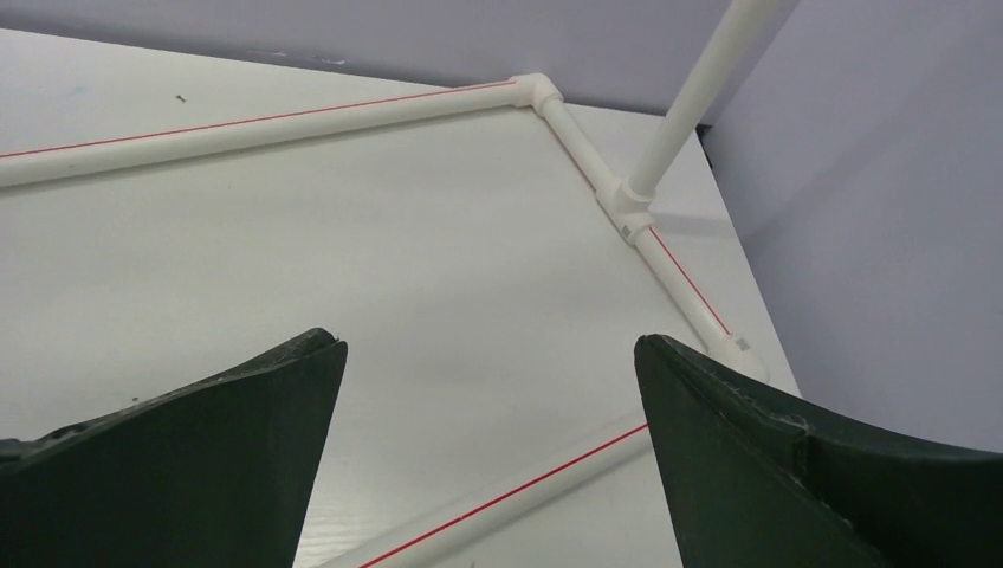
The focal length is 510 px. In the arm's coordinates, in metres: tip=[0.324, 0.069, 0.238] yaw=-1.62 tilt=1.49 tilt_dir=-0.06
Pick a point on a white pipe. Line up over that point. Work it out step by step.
White pipe: at (440, 531)
Going straight down, the gripper lands at: (425, 508)
Offset right in the picture ≈ 0.011 m
Offset up in the picture ≈ -0.014 m
Picture right, in the arm's axes = (cos(yaw), sin(yaw)) = (cos(-1.62), sin(-1.62)) = (-0.049, -0.999)
Picture up, in the arm's axes = (-sin(yaw), cos(yaw)) = (0.999, -0.049)
Move = offset right × picture right + offset up × picture up = 0.011 × (-0.049, -0.999) + (-0.014) × (0.999, -0.049) = (-0.015, -0.010) m
Goal = tip + move = (0.324, 0.069) + (-0.015, -0.010) = (0.309, 0.059) m
Distance to move = √((-0.015)² + (-0.010)²) = 0.018 m
Already lined up (within 0.02 m)? 0.018 < 0.02, so yes
